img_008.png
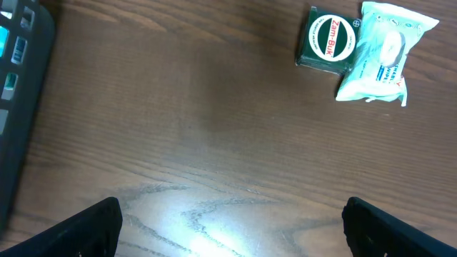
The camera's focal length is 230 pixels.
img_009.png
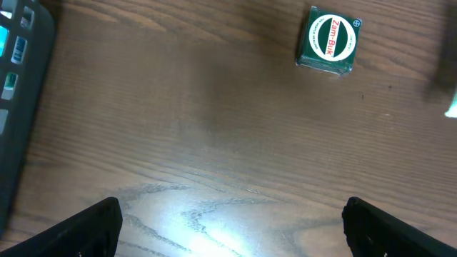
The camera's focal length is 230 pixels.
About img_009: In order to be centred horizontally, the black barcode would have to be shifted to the right.
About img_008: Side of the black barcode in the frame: left.
